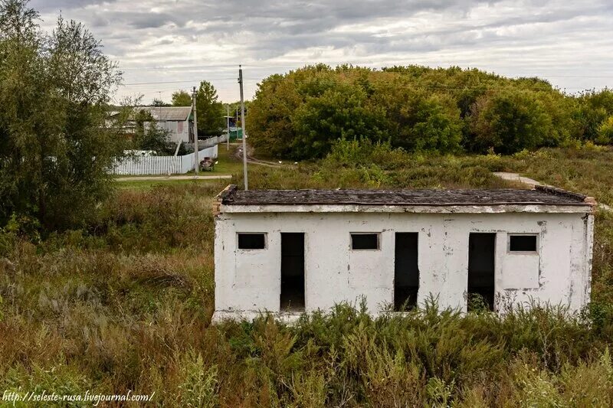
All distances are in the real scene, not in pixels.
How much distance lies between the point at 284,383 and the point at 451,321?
3.14 meters

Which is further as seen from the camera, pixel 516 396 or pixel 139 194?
pixel 139 194

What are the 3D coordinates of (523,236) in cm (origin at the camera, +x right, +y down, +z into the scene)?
(394, 58, 965)

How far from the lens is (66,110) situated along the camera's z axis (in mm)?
17109

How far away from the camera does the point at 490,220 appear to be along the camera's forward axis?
30.8 ft

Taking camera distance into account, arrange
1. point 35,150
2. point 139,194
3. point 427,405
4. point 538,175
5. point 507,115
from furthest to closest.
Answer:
point 507,115
point 538,175
point 139,194
point 35,150
point 427,405

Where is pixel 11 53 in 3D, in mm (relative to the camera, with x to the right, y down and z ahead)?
(-8857, -4526, 15961)

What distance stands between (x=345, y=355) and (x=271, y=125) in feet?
130

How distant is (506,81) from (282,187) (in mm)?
50393

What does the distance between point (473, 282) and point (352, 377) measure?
5.39 metres

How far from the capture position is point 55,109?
16.5 m

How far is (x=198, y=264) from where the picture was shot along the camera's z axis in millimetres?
13391

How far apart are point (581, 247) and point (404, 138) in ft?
122

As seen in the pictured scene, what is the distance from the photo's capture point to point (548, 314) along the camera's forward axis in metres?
8.94

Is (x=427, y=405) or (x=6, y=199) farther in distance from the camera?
(x=6, y=199)

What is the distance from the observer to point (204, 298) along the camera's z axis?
35.7 feet

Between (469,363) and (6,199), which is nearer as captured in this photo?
(469,363)

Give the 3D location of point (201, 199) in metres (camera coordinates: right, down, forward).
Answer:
(-4.53, -0.20, 23.06)

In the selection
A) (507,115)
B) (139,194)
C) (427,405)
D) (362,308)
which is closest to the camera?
(427,405)

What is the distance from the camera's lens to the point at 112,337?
8.38 m

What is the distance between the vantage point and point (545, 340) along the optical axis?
7.89 meters

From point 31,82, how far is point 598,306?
16.2m

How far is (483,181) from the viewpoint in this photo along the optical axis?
27.1 metres
